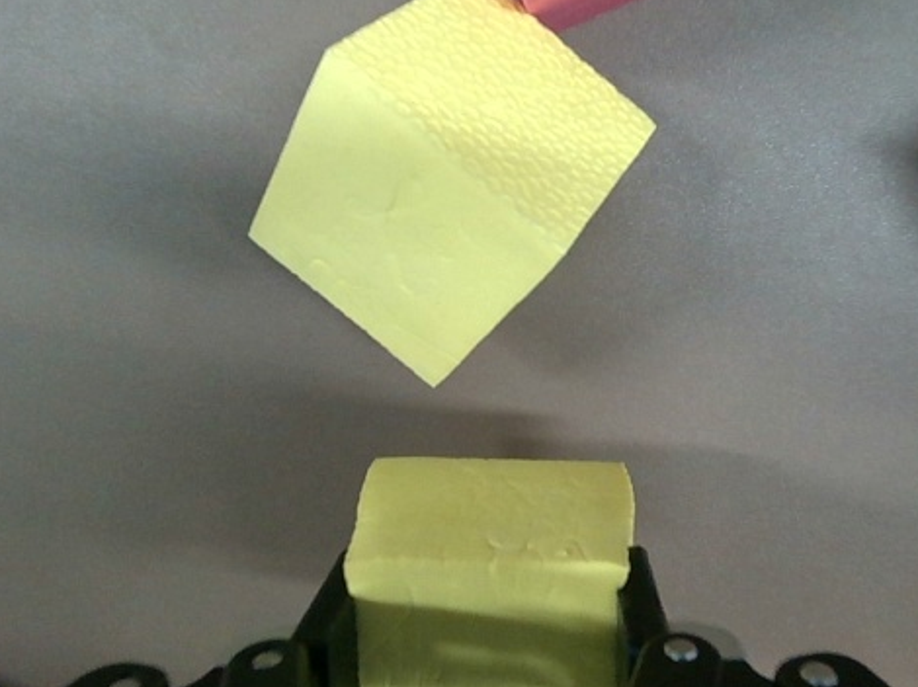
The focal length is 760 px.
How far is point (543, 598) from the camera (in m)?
0.135
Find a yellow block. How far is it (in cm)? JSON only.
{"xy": [458, 147], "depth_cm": 14.8}
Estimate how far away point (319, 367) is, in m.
0.239
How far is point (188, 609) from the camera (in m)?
0.253
